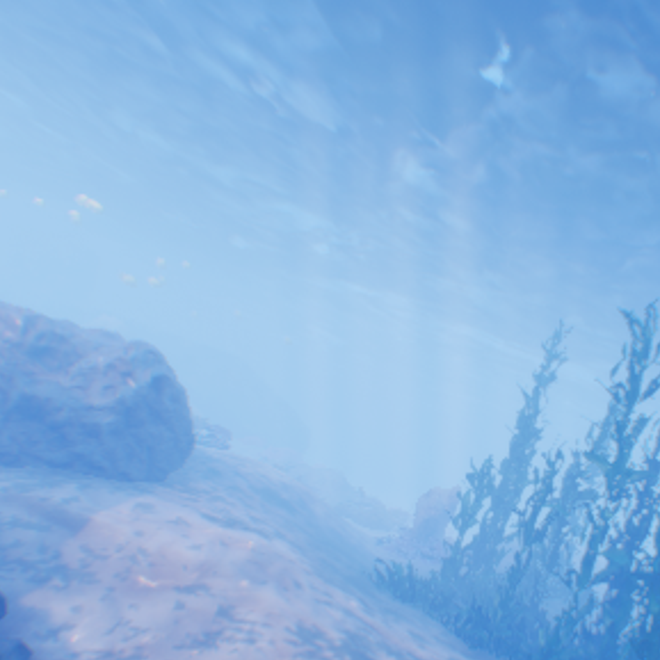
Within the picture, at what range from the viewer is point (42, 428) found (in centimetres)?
1537

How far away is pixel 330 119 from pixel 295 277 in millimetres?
27228

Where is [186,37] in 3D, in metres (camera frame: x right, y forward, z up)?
(-3.77, 24.74, 8.15)

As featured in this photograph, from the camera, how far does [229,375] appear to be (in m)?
52.7

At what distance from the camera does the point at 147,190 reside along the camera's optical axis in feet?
149

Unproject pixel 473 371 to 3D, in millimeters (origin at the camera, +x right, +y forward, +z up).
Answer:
(12402, 61676, -3594)

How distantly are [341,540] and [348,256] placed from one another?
77.2ft

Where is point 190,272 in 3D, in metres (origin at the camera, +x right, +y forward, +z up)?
(-11.10, 68.61, 4.14)

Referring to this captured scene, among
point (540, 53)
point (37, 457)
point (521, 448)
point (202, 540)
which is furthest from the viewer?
point (521, 448)

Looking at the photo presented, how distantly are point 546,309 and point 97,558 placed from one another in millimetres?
28548

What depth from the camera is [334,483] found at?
3695 centimetres

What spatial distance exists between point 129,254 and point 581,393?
41734 mm

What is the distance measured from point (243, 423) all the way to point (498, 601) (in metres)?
38.5

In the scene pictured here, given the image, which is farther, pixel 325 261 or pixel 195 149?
pixel 325 261

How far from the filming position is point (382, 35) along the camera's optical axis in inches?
773

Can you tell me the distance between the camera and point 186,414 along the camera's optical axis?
1750cm

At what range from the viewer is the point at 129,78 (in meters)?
30.0

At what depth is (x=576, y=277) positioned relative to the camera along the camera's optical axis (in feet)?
97.4

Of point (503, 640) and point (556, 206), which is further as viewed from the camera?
point (556, 206)

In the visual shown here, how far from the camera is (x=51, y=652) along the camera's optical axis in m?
9.28

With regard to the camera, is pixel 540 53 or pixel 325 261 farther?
pixel 325 261

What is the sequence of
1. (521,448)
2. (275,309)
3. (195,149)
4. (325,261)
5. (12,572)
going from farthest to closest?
(275,309)
(325,261)
(195,149)
(521,448)
(12,572)

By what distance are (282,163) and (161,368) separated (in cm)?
1664
